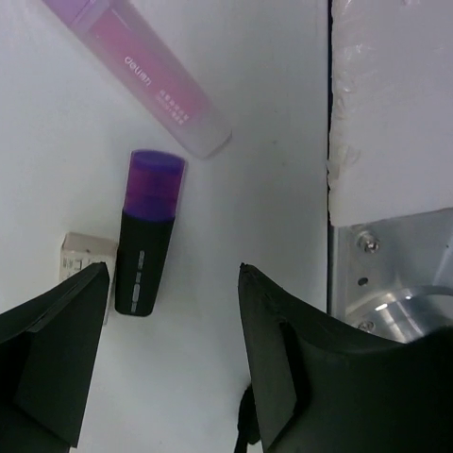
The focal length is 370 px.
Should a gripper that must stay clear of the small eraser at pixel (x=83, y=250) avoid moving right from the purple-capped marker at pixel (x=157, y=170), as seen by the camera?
no
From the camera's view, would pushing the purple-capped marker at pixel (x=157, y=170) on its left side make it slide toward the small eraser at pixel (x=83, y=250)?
no
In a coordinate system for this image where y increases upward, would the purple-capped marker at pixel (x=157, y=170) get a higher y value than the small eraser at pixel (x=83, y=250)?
yes
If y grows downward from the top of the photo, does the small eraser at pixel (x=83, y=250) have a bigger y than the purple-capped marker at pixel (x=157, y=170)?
yes
